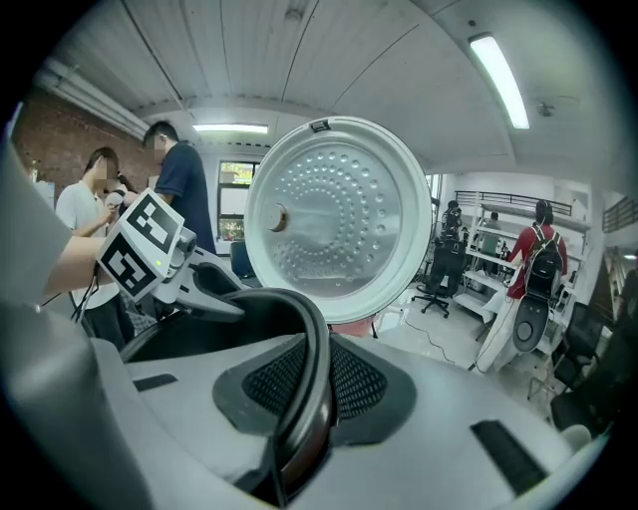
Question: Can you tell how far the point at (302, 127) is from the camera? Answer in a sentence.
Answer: It's 0.166 m away.

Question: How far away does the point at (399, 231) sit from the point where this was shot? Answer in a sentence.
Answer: The camera is 0.141 m from the point at (399, 231).

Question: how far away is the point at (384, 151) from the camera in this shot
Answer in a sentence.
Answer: I'd estimate 0.129 m.

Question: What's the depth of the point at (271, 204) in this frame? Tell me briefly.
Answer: Approximately 0.222 m.

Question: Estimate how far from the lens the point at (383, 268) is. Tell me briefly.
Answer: Somewhere near 0.155 m.

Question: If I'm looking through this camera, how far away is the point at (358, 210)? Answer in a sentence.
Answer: I'd say 0.163 m.

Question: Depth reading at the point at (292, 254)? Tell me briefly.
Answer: 0.219 m or so.

